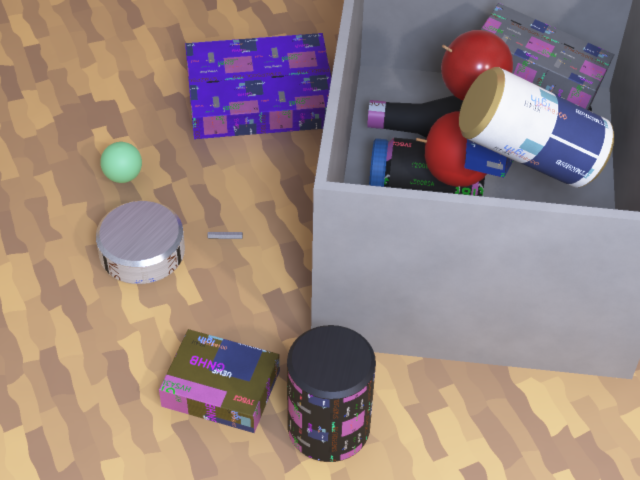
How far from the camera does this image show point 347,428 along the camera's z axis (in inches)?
41.72

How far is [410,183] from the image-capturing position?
4.106ft

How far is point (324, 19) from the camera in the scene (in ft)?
4.864

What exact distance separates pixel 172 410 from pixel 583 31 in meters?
0.606

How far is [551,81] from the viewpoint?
4.028 ft

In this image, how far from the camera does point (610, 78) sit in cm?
140.0

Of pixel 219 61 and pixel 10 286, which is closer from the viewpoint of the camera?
pixel 10 286

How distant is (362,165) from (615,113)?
0.281 m

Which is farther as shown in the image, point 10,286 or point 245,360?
point 10,286

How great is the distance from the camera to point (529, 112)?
1047 mm

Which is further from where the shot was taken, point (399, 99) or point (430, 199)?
point (399, 99)

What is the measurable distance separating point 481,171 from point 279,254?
0.233 meters

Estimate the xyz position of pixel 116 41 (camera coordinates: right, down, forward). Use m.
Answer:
(-0.236, -0.230, 1.452)

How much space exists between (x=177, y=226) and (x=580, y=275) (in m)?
0.400

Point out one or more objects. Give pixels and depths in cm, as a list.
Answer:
- box (258, 85): 135.9 cm

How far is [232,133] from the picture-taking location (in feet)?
4.436

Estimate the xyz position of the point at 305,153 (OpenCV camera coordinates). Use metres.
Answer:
(-0.016, -0.093, 1.342)

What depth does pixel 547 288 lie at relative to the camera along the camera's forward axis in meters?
1.075
